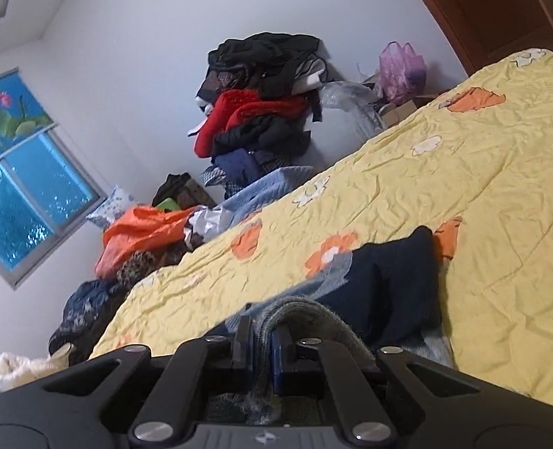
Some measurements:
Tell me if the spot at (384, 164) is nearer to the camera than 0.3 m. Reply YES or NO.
NO
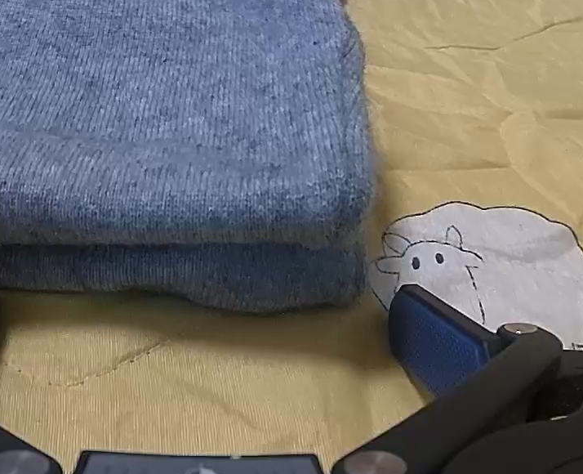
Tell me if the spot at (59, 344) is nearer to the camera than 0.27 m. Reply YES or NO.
YES
